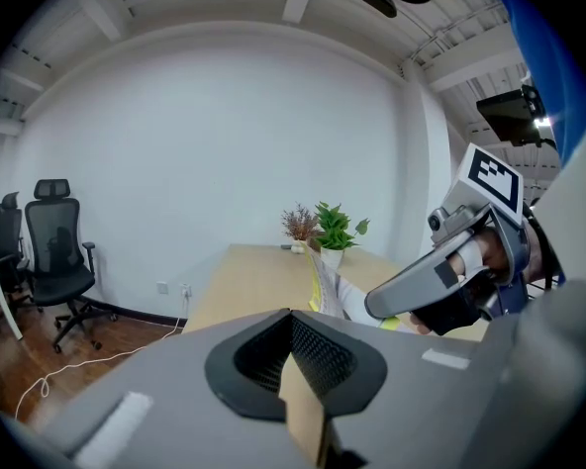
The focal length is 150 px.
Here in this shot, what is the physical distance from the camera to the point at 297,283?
500 mm

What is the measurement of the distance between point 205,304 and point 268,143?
38.43 inches

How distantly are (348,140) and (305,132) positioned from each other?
14.32 inches

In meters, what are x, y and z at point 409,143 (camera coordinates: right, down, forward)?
(1.179, -0.919, 1.165)

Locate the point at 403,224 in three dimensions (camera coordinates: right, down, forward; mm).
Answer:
(1087, -107, 1289)

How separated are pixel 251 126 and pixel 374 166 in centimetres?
101.4

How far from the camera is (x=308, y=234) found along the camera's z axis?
84.8 cm

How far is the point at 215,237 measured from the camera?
917mm

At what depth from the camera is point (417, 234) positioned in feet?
3.761

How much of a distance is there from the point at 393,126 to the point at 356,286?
5.193 ft

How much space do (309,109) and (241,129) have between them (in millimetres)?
522

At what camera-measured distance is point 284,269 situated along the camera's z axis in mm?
613

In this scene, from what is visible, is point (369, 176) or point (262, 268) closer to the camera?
point (262, 268)

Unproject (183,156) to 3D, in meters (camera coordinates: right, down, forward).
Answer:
(-0.706, -0.513, 0.774)

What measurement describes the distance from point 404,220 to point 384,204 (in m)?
0.308

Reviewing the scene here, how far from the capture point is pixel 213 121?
0.778 metres

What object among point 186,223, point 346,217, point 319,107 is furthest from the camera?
point 319,107

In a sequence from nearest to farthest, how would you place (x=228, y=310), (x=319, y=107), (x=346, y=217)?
(x=228, y=310)
(x=346, y=217)
(x=319, y=107)

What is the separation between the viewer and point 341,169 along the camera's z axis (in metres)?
1.061

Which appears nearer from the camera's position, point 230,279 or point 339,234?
point 230,279

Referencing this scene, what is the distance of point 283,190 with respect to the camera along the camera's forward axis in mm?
980

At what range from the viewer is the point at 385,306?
9.8 cm

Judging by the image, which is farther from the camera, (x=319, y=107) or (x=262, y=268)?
(x=319, y=107)
